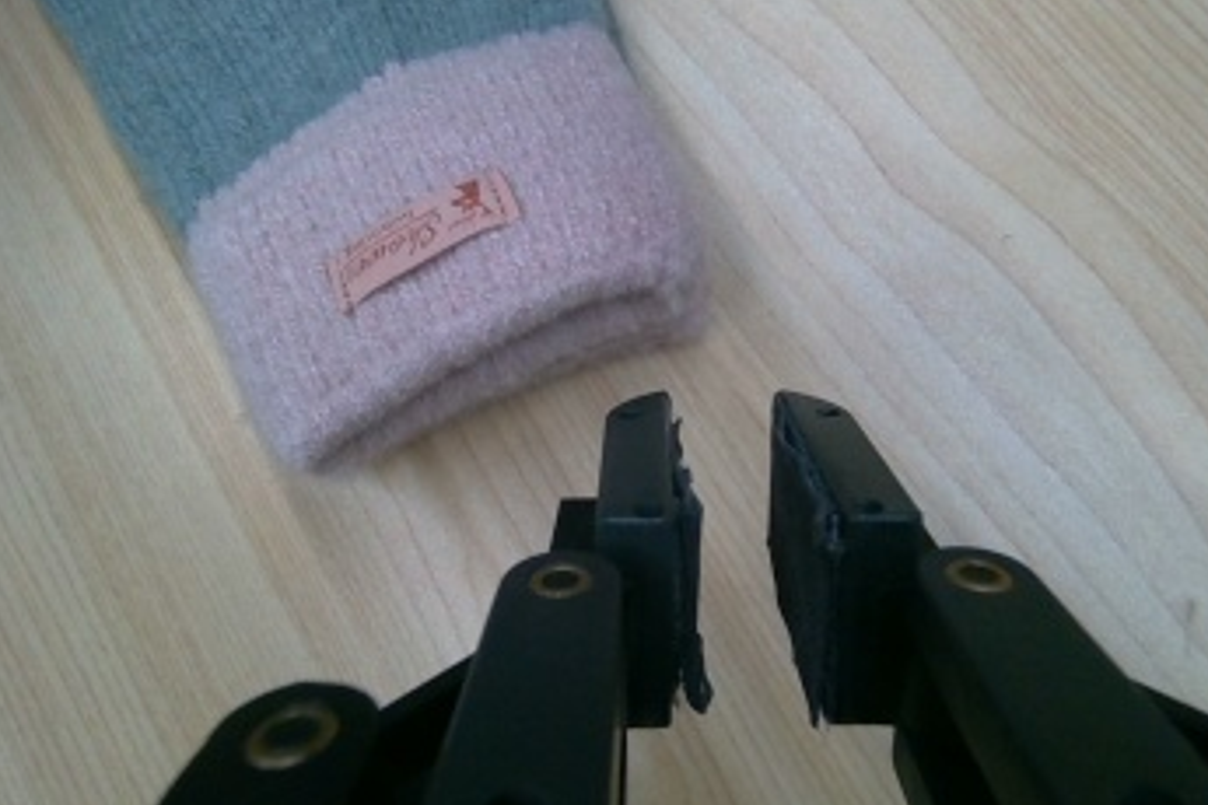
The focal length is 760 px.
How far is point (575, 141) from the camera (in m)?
0.128
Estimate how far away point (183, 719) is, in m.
0.142
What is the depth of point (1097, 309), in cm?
14.8
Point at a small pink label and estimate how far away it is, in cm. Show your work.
Position in the image: (474, 204)
Opposite edges: (333, 285), (510, 185)
Size in pixels = √((510 − 333)² + (285 − 185)²) = 203 px
Actual size ≈ 3.3 cm
Distance from the camera = focal length × actual size ÷ size in pixels = 760 × 3.3 ÷ 203 = 12.4 cm
